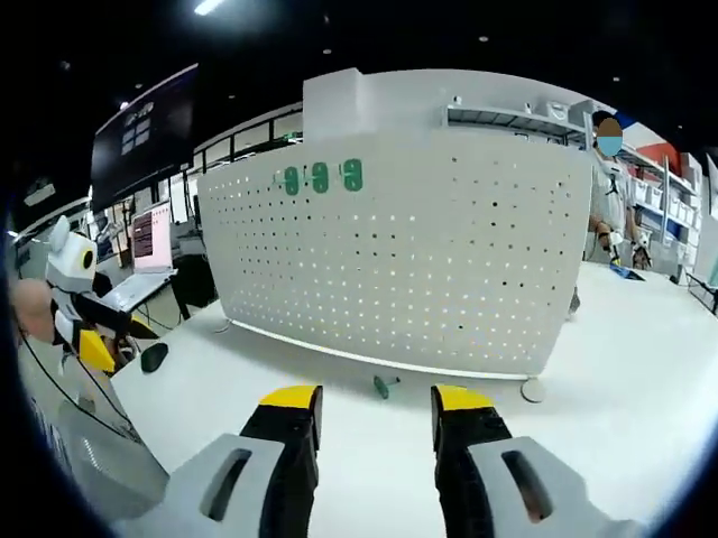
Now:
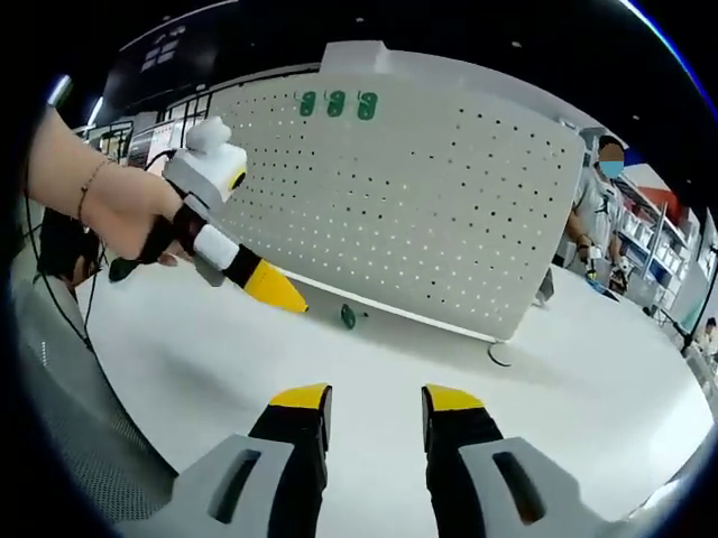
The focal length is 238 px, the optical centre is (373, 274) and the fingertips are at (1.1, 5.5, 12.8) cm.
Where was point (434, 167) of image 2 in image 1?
[438, 229]
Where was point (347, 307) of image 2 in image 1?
[378, 379]
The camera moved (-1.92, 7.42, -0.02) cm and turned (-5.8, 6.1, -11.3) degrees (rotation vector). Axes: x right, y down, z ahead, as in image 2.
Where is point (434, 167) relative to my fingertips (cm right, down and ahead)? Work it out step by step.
Same point in image 1: (438, 229)
Lens distortion: too large to triangulate
Estimated depth ≈ 28.8 cm
Right of the camera ≈ 8.2 cm
Down from the camera ≈ -14.4 cm
From the fingertips = (right, down, depth) - fingertips = (8.2, -14.4, 28.8) - (1.1, 5.5, 12.8) = (7.1, -19.9, 16.0) cm
Between the fingers? no
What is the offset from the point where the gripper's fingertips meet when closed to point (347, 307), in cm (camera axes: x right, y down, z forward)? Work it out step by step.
Same point in image 1: (378, 379)
Lens distortion: too large to triangulate
Estimated depth ≈ 35.1 cm
Right of the camera = (x - centre x) × depth / focal length = (347 - 373) × 35.1 / 238 = -3.8 cm
Down from the camera = (y - centre y) × depth / focal length = (307 - 274) × 35.1 / 238 = 4.9 cm
From the fingertips = (right, down, depth) - fingertips = (-3.8, 4.9, 35.1) - (1.1, 5.5, 12.8) = (-4.9, -0.6, 22.3) cm
Between the fingers? no
